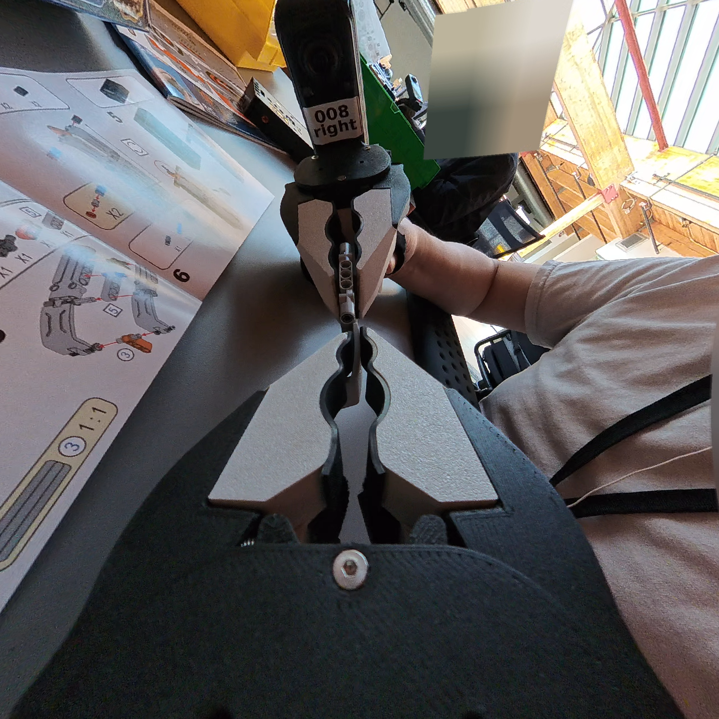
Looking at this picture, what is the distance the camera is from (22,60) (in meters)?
0.159

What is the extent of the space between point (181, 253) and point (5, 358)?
95mm

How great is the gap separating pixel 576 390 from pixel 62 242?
396 millimetres

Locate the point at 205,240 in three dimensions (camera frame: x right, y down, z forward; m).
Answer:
(-0.093, -0.072, 0.182)

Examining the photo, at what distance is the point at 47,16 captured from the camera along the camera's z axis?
0.191m

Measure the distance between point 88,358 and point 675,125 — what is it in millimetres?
8116

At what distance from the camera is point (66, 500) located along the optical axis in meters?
0.087

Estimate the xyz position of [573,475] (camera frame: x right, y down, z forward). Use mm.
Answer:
(191, 104, 270)

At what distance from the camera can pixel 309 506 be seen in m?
0.071

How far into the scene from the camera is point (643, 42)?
4.774 meters

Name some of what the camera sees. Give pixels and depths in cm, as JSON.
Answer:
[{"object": "green plate", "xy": [393, 128], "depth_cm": 74.7}, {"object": "black box", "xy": [272, 112], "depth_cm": 33.8}, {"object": "open instruction booklet", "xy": [97, 272], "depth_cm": 11.5}, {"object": "dark grey table", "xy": [241, 330], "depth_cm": 17.5}]

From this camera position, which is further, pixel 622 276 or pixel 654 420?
pixel 622 276

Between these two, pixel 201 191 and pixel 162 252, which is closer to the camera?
pixel 162 252

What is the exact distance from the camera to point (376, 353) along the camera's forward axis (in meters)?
0.114

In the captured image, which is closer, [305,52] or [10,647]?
[10,647]

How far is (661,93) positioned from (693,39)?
60.8 centimetres

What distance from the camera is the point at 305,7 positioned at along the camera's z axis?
15.9 centimetres

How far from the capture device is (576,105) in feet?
16.242
